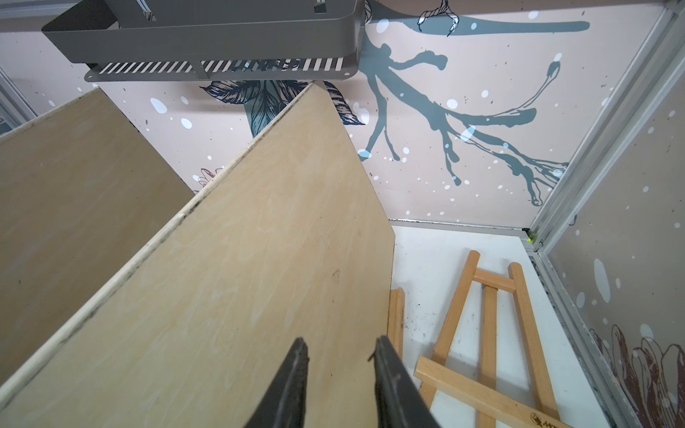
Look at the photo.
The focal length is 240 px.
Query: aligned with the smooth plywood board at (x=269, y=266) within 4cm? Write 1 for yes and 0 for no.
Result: 0
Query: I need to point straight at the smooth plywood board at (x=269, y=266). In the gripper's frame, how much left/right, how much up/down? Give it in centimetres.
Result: Shift 5.4cm left and 2.6cm down.
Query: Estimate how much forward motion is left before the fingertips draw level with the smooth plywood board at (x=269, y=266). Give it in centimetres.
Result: 8.0cm more.
